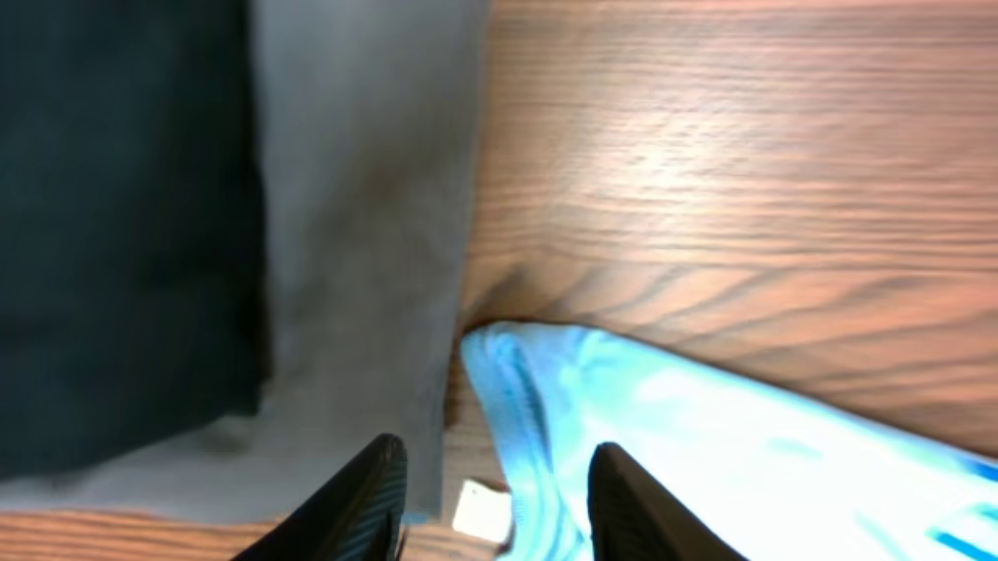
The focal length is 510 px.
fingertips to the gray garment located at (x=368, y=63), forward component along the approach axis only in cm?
7.3
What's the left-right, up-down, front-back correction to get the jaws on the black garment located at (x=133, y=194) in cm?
left 7.8, then up 4.2, then forward 3.4
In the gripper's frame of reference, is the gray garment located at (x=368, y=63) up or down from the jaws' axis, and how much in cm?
up 6.6
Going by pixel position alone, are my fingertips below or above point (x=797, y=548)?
above
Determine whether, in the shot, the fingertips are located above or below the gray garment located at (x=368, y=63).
below
